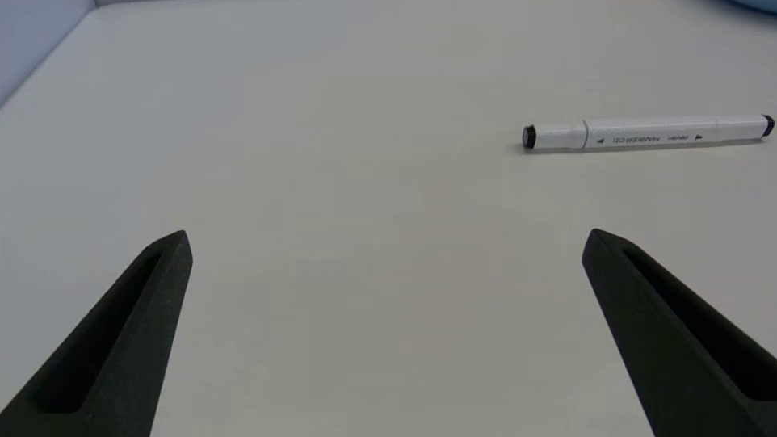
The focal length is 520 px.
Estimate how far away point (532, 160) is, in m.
0.331
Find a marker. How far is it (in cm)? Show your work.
Pixel: (647, 132)
Endpoints: (521, 139), (774, 127)
Apparent size = sqrt((774 - 521)^2 + (139 - 127)^2) = 253 px
Actual size: about 15.5 cm
Depth = focal length * actual size / apparent size = 520 * 15.5 / 253 = 31.9 cm
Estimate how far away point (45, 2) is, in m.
0.504
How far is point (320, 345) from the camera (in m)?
0.240
